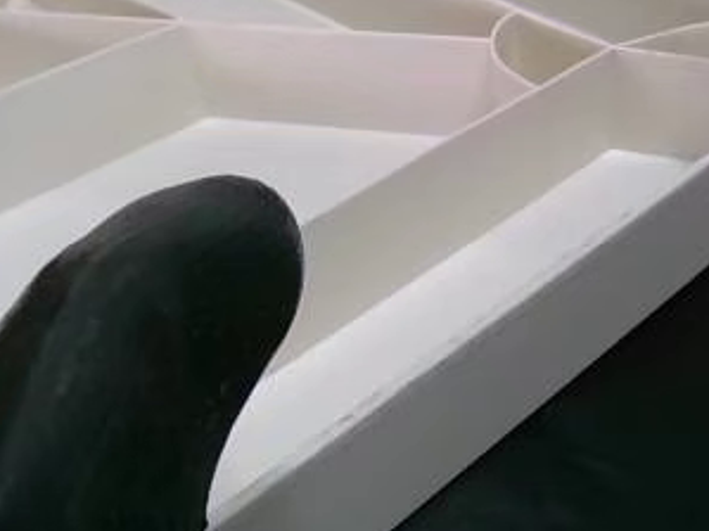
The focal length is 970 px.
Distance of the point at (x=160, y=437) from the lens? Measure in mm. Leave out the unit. 75
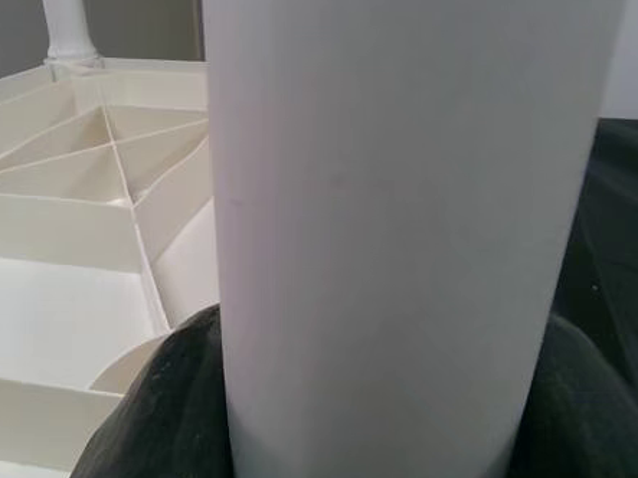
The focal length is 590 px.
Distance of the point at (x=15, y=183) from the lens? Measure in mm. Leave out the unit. 295
